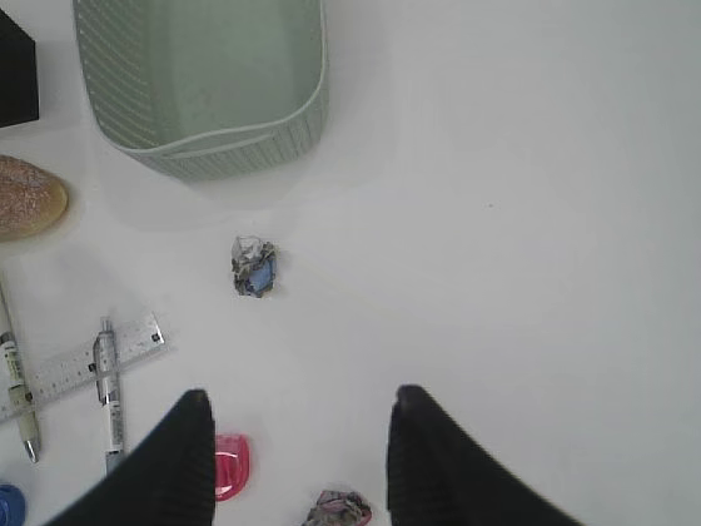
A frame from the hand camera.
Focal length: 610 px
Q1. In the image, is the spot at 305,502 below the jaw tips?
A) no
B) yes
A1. B

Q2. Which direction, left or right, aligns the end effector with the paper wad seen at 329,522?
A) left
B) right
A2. B

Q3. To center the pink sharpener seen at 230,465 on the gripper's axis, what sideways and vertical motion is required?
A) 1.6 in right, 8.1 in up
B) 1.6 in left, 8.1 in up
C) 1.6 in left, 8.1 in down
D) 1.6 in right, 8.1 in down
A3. C

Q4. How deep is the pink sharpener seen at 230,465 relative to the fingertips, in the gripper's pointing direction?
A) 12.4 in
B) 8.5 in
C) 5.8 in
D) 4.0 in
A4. B

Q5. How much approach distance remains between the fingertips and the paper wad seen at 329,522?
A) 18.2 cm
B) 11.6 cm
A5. A

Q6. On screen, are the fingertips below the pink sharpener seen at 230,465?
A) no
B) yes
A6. A

